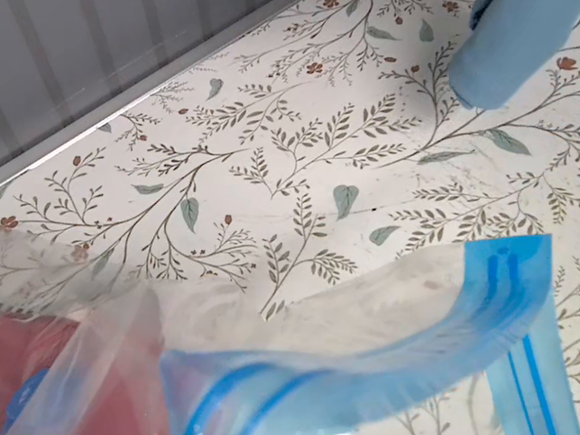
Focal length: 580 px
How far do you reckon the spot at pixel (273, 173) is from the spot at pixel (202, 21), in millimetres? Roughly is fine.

205 mm.

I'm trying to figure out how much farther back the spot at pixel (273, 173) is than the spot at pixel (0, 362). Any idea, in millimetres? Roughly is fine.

114 mm.

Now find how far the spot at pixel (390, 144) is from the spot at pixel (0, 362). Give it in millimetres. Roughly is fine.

319 mm.

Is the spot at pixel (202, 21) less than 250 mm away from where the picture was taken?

No.

